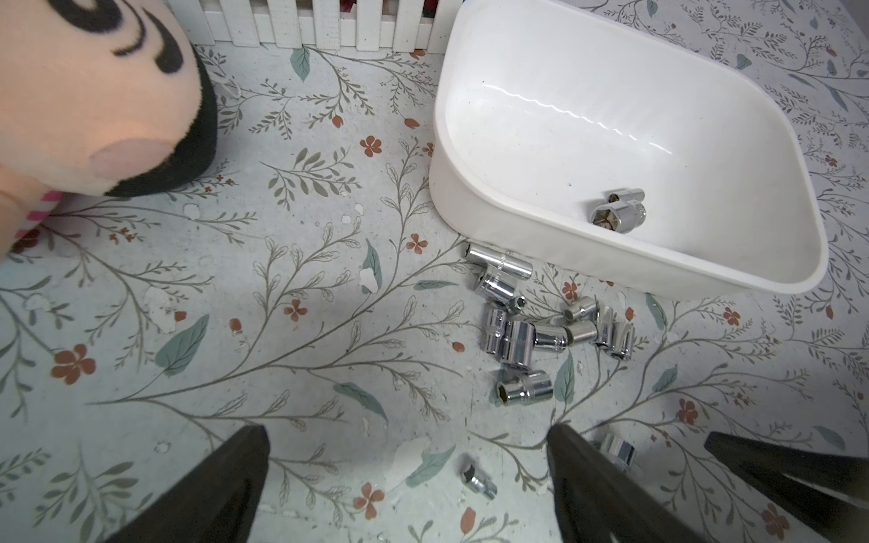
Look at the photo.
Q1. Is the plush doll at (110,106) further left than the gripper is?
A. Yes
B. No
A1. A

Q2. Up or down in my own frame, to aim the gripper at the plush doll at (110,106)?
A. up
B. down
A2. A

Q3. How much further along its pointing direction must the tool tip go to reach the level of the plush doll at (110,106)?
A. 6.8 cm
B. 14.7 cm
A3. A

